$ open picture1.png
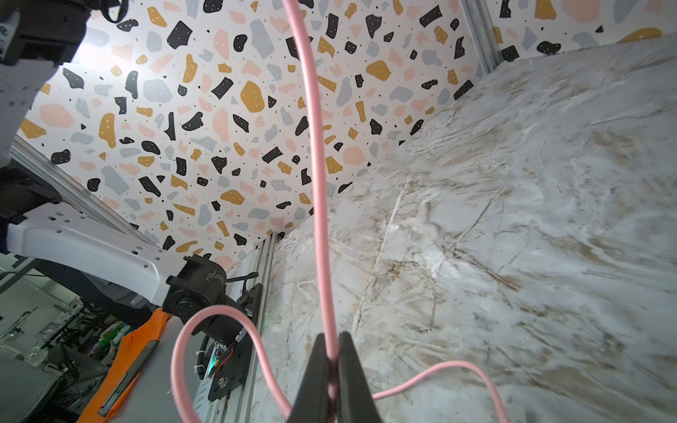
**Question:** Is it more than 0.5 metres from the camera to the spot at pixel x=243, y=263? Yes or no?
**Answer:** Yes

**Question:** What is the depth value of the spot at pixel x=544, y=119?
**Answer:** Approximately 0.34 metres

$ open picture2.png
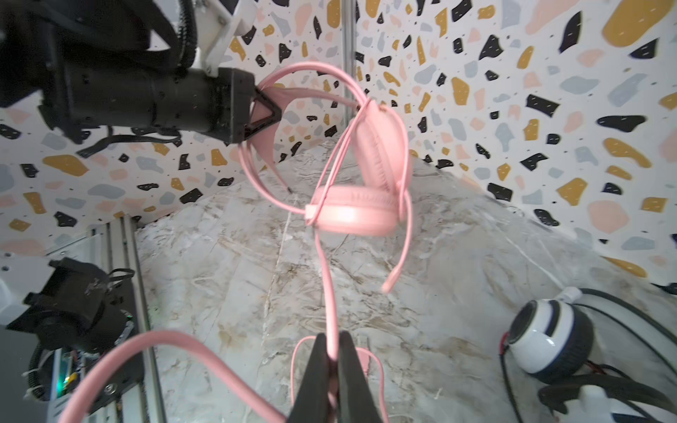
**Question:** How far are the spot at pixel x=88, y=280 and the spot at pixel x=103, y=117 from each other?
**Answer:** Approximately 0.26 metres

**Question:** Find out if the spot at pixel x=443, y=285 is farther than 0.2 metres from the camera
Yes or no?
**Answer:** Yes

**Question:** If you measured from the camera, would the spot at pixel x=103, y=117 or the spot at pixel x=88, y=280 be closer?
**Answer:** The spot at pixel x=103, y=117

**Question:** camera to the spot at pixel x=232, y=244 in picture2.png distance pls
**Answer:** Approximately 0.52 metres

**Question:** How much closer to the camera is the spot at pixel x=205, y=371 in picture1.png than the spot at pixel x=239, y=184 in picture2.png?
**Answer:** 0.23 metres

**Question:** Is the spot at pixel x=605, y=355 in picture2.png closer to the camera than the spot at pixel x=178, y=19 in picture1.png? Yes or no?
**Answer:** Yes

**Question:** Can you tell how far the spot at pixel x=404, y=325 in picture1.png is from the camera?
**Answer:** Approximately 0.25 metres

